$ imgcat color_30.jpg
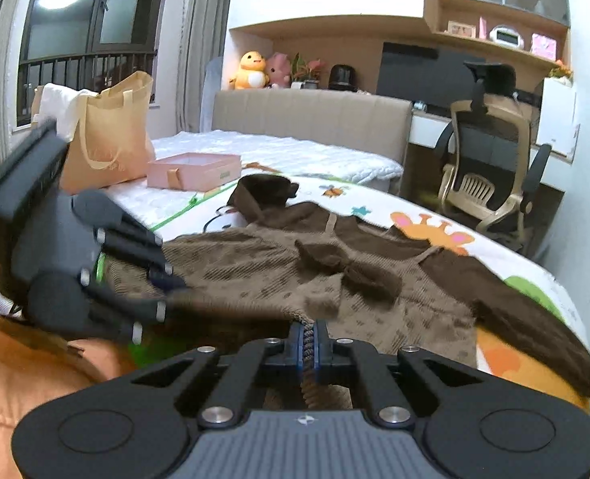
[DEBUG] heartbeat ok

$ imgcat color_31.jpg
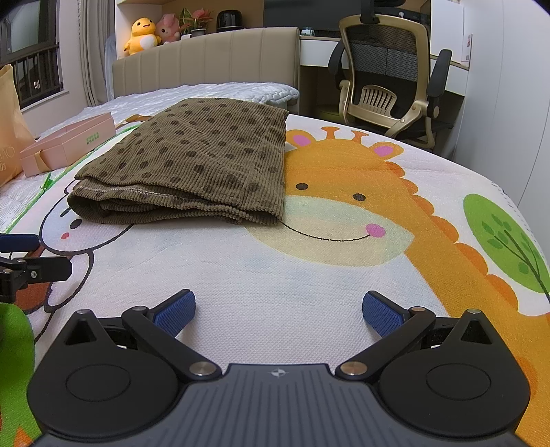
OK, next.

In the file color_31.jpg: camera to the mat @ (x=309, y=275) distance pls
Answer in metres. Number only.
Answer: 0.17
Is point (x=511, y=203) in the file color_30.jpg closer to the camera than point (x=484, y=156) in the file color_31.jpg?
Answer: no
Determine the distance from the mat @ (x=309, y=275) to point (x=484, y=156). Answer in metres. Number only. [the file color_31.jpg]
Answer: 1.11
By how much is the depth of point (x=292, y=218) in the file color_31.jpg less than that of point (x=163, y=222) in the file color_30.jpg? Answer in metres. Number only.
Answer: 0.27
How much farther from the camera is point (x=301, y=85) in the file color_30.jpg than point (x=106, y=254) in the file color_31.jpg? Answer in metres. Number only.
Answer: 1.73
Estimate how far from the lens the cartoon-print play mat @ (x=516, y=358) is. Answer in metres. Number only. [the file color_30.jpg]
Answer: 0.25
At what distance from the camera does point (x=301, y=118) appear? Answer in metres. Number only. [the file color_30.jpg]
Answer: 1.73
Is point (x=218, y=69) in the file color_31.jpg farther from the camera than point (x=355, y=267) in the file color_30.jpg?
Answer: yes
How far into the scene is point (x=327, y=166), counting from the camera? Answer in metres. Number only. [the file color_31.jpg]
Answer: 0.30
